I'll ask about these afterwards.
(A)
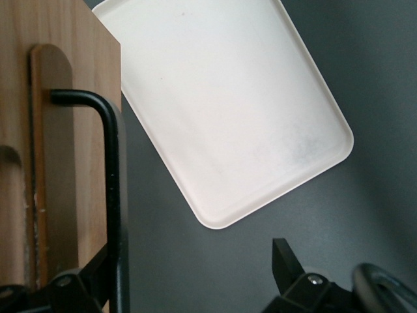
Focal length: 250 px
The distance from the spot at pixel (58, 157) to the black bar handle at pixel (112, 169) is 0.036 meters.
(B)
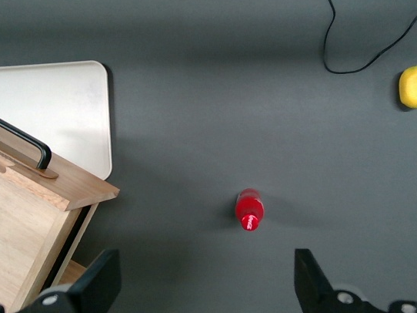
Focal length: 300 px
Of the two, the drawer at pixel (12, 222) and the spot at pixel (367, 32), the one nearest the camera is the drawer at pixel (12, 222).
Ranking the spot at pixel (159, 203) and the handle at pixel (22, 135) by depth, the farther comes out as the spot at pixel (159, 203).
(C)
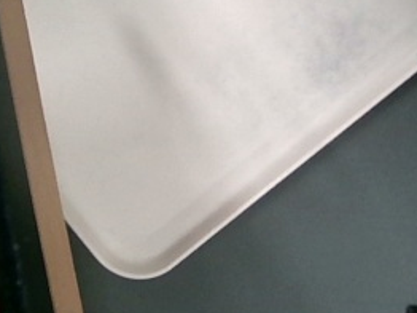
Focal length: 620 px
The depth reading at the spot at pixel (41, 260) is 0.133 meters.
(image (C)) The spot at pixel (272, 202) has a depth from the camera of 0.386 meters.
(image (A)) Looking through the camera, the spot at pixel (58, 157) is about 0.134 meters away.
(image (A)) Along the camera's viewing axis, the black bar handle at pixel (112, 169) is 0.123 meters out.
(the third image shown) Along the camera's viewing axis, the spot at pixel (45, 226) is 0.203 meters out.
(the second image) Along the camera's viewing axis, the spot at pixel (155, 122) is 0.660 meters out.
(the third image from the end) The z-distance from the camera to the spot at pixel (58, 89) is 0.133 meters.
